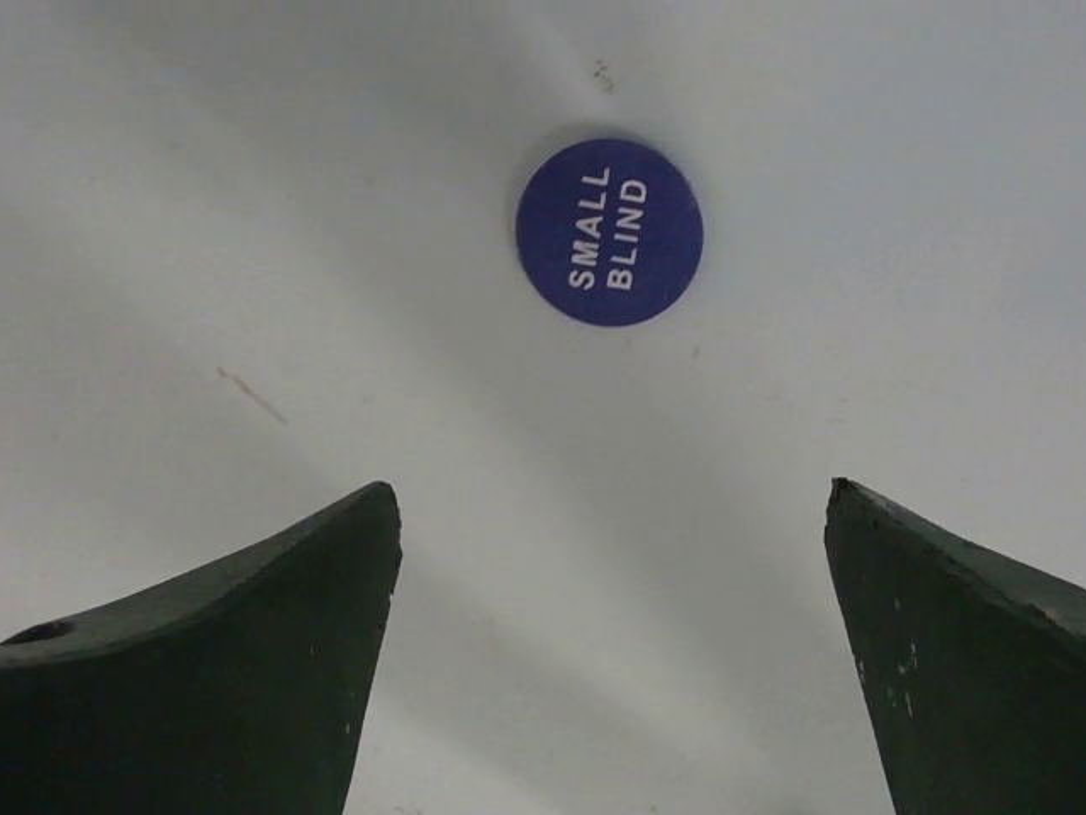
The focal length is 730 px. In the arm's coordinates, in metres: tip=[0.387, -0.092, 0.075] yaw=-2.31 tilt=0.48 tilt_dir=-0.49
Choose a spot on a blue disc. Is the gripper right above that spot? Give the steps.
Blue disc: pixel (610, 216)
Going straight down, the gripper lands at: (640, 381)
Error right in the picture ≈ -0.008 m
Error up in the picture ≈ 0.046 m
Picture right, in the arm's axes = (cos(yaw), sin(yaw)) = (cos(-2.31), sin(-2.31)) = (-0.674, -0.739)
Picture up, in the arm's axes = (-sin(yaw), cos(yaw)) = (0.739, -0.674)
Move = error right × picture right + error up × picture up = -0.008 × (-0.674, -0.739) + 0.046 × (0.739, -0.674) = (0.039, -0.025) m
New position = tip + move = (0.387, -0.092) + (0.039, -0.025) = (0.426, -0.117) m
Length of the move = √(0.039² + (-0.025)²) = 0.046 m
Lined up (within 0.02 m)? 0.046 ≥ 0.02, so no
